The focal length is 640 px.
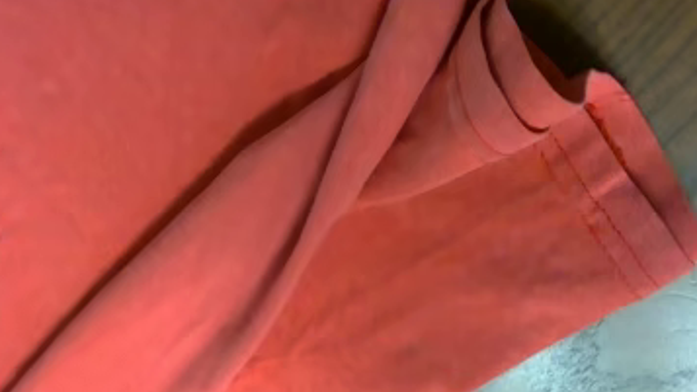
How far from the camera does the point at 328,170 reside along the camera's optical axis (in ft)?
0.683

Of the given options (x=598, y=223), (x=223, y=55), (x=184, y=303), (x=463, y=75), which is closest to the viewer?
(x=463, y=75)

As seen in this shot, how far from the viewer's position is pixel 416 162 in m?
0.201

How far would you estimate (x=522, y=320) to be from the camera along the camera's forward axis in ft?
0.719

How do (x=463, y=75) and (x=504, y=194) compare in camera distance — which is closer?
(x=463, y=75)

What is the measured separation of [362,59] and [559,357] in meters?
0.129

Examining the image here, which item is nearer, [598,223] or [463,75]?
[463,75]

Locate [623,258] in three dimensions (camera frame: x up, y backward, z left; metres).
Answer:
(-0.020, -0.201, -0.090)

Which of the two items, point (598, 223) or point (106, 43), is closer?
point (598, 223)

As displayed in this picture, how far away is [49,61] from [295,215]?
0.110 meters

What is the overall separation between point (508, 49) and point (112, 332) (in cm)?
19.7

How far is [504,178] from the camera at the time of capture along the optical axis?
0.689 ft

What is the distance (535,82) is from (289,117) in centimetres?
8.9

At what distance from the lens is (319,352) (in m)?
0.249

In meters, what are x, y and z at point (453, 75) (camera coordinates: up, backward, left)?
(0.034, -0.183, -0.030)

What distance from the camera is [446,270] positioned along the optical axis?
8.85 inches

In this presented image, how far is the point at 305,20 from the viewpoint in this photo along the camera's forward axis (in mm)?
214

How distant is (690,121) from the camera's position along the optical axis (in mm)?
194

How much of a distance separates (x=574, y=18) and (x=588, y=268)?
0.260 feet

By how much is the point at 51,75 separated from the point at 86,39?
0.021 m

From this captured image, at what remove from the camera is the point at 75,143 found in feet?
0.825

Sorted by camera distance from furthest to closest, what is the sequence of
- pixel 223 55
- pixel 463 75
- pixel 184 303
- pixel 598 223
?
pixel 184 303 → pixel 223 55 → pixel 598 223 → pixel 463 75

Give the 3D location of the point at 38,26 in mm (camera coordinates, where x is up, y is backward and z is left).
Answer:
(61, -240, 113)
